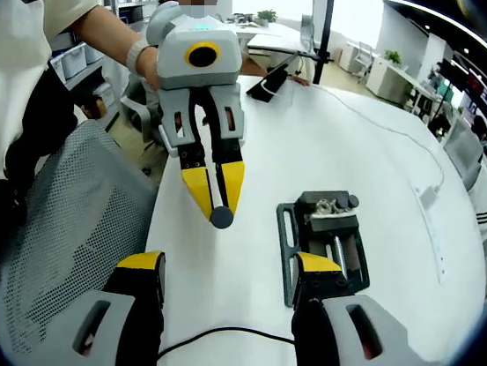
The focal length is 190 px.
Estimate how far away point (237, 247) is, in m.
0.230
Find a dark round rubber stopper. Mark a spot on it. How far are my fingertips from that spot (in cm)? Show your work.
Where the fingertips would meet: pixel (228, 250), depth ≈ 12.5 cm
Dark round rubber stopper: pixel (221, 218), depth ≈ 14.7 cm
Forward = object depth - fingertip depth = 14.7 - 12.5 = 2.2 cm
Right of the fingertips ≈ -0.5 cm
Down from the fingertips ≈ -1.9 cm
Straight-line distance = √(forward² + right² + down²) = √(2.2² + (-0.5)² + (-1.9)²) = 2.9 cm
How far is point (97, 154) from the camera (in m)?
0.210
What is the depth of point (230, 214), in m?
0.148
